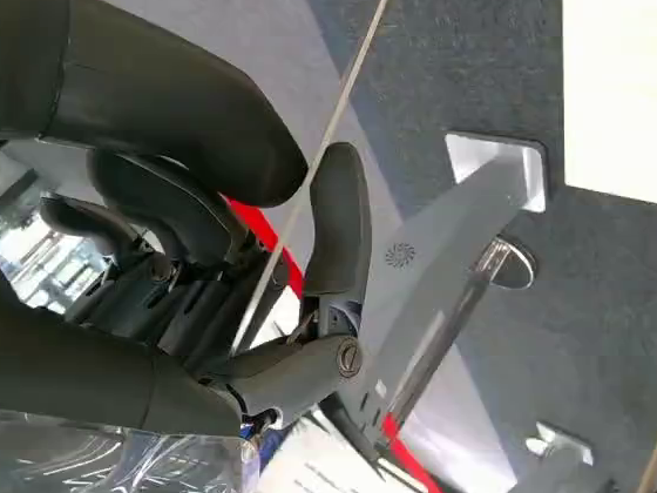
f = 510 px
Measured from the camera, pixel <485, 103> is 1.56 m away.
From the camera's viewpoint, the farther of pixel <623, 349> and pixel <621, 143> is pixel <623, 349>.
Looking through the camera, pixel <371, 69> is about 1.74 m away.
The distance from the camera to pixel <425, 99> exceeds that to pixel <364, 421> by 0.41 m.
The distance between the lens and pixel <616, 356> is 2.16 m.
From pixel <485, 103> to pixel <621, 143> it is 1.15 m.
